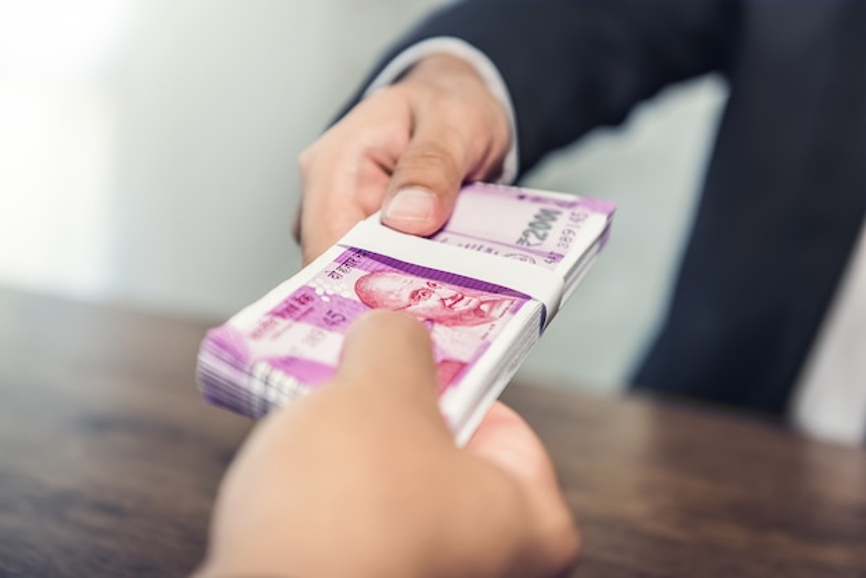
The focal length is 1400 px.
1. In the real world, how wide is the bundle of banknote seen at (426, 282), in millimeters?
I'd say 70 millimeters.
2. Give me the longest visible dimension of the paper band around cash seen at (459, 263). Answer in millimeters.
Roughly 68 millimeters at its longest.
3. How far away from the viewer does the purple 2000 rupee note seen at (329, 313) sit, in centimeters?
39.1 centimeters from the camera.
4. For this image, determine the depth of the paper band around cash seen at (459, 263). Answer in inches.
Close to 17.0 inches.
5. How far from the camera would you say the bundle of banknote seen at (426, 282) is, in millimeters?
419 millimeters, roughly.
